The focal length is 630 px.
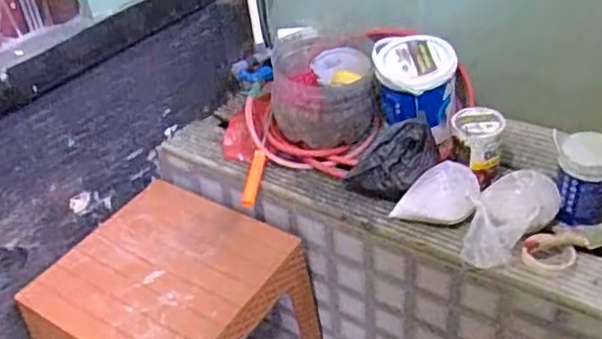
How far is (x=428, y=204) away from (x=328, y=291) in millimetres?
370

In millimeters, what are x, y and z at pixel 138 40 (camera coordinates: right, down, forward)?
(-354, -279, 1371)

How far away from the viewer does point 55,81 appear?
1.231 m

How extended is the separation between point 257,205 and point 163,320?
33.3 centimetres

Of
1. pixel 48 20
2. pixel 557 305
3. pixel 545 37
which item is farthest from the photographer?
pixel 545 37

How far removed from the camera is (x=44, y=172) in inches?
51.84

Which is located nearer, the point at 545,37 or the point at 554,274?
the point at 554,274

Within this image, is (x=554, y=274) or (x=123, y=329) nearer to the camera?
(x=554, y=274)

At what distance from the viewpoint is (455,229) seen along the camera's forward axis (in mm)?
1212

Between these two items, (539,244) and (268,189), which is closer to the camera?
(539,244)

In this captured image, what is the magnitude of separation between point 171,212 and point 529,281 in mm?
799

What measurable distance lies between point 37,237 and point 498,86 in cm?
118.3

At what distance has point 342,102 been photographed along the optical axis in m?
1.337

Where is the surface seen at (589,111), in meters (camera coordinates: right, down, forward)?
(0.741, -0.150, 1.622)

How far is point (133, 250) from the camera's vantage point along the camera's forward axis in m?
1.401

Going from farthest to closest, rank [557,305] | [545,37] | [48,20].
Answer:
[545,37]
[48,20]
[557,305]

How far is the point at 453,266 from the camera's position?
3.949 feet

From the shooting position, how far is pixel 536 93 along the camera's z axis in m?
1.632

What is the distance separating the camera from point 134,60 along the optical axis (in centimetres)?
138.7

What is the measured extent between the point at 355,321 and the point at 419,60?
0.619 meters

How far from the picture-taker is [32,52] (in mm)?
1192

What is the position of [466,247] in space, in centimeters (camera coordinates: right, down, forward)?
(30.7, 14.6, 117.5)

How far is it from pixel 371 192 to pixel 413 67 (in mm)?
284
